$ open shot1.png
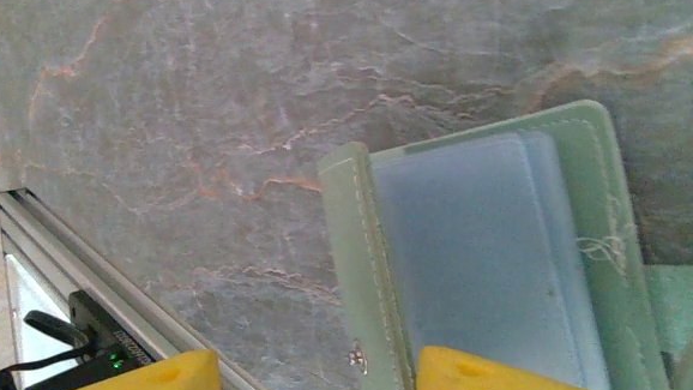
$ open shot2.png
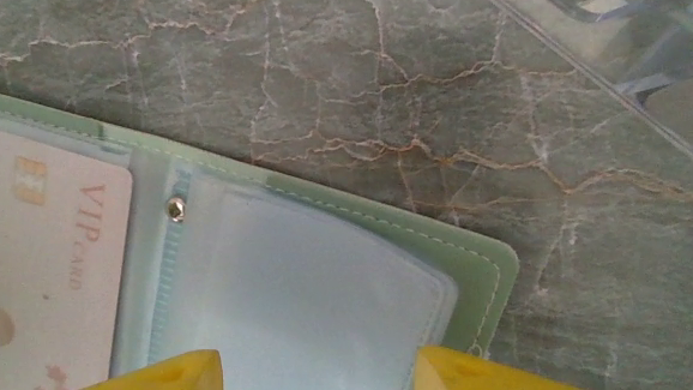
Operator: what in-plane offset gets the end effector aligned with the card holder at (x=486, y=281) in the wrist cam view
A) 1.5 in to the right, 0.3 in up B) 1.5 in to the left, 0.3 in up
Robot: A
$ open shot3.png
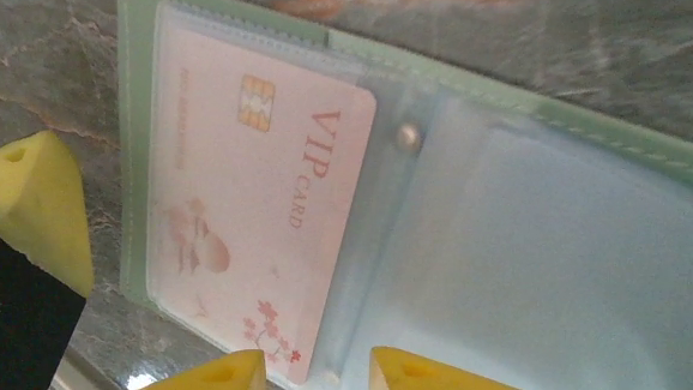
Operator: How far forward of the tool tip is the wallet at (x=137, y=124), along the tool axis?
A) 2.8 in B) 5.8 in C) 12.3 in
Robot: A
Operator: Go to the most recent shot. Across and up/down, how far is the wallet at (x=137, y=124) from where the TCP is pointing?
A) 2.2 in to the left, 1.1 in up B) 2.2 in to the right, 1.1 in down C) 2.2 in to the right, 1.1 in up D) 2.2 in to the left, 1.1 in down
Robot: A
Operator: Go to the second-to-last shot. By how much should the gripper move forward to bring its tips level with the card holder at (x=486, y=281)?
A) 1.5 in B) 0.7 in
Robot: B
